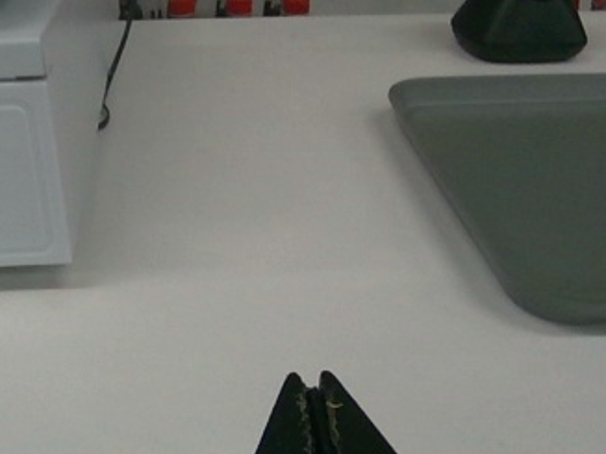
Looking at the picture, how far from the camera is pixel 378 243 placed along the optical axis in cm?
36.8

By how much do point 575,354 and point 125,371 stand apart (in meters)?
0.17

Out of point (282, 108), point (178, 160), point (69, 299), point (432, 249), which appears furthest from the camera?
point (282, 108)

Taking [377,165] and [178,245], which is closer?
[178,245]

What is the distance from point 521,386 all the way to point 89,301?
17.7cm

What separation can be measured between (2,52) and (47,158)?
4.4cm

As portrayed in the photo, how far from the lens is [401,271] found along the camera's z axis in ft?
1.14

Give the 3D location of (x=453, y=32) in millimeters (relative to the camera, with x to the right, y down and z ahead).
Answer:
(128, -170, 661)

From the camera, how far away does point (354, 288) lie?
33.5 centimetres

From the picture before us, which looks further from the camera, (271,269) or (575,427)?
(271,269)

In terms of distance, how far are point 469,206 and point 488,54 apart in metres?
0.29

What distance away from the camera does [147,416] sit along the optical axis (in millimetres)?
259

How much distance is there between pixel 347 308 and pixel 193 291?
67mm

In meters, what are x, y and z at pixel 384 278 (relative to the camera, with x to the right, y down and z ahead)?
(0.036, 0.023, 0.342)

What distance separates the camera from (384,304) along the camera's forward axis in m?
0.32

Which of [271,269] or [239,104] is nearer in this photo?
[271,269]

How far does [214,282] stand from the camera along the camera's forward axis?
0.33 metres

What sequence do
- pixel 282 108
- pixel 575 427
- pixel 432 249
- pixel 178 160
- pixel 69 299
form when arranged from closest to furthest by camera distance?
pixel 575 427
pixel 69 299
pixel 432 249
pixel 178 160
pixel 282 108

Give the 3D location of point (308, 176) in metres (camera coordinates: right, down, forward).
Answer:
(0.002, -0.029, 0.432)

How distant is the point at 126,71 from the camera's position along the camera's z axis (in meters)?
0.58

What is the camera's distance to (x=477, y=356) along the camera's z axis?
297 millimetres

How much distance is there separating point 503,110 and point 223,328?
0.969ft

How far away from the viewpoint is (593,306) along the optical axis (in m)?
0.31
